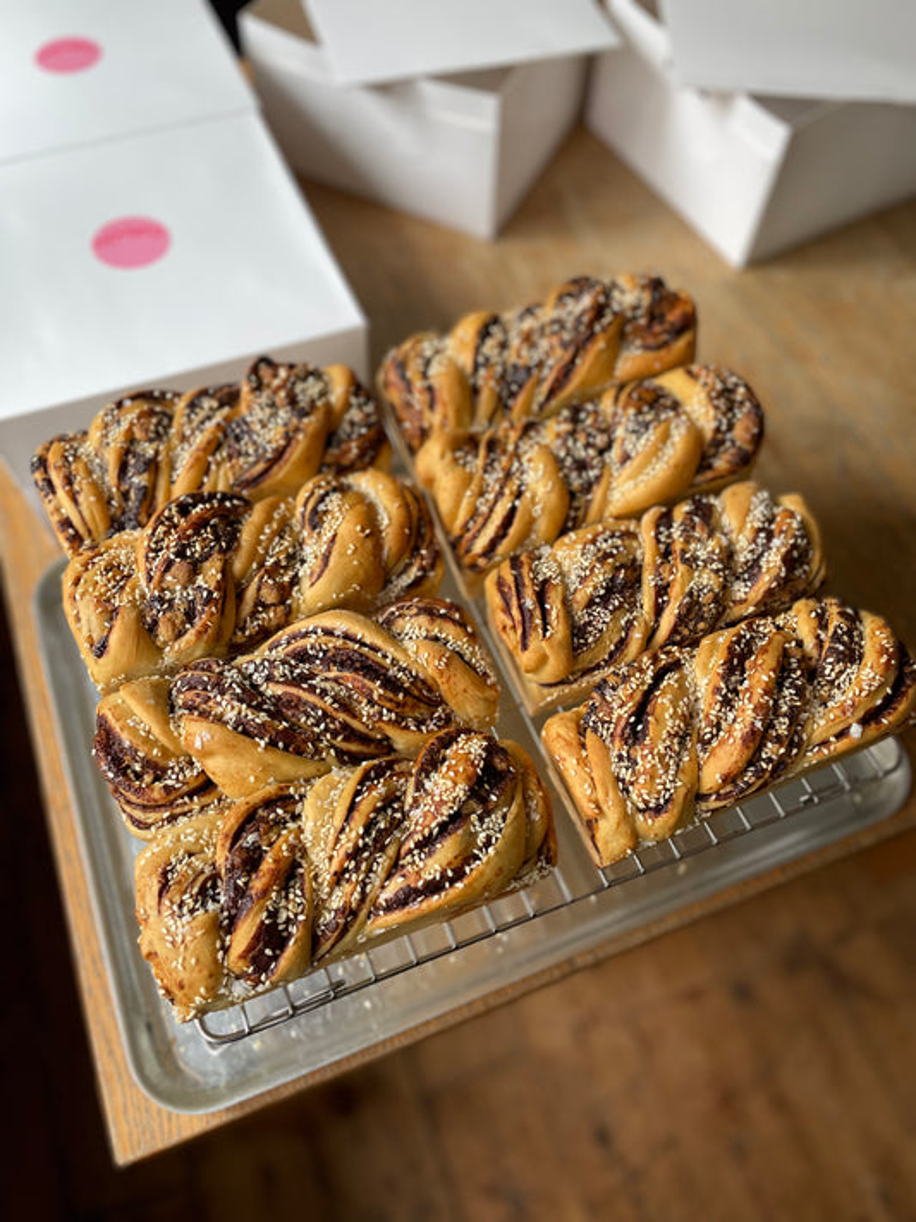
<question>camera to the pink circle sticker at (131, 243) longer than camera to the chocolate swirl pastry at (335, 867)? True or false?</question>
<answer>True.</answer>
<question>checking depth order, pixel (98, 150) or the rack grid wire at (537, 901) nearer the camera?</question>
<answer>The rack grid wire at (537, 901) is closest.</answer>
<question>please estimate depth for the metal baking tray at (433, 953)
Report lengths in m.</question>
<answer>About 0.789 m from the camera.</answer>
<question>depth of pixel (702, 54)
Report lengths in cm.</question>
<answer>Somewhere near 102.5 cm.</answer>
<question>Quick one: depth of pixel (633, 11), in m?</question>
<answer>Its depth is about 1.069 m.</answer>
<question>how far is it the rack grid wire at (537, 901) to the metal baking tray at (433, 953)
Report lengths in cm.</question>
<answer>Around 7.5 cm.</answer>
